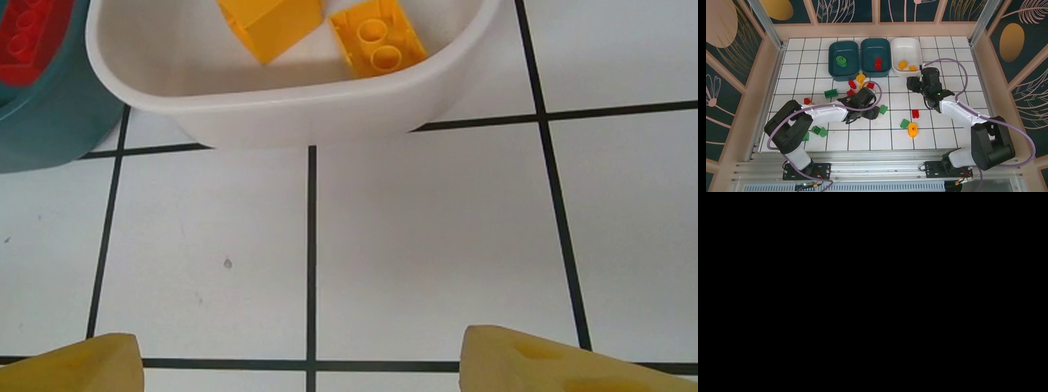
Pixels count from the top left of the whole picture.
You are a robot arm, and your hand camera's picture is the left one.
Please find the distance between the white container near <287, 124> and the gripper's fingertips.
approx. 5.0in
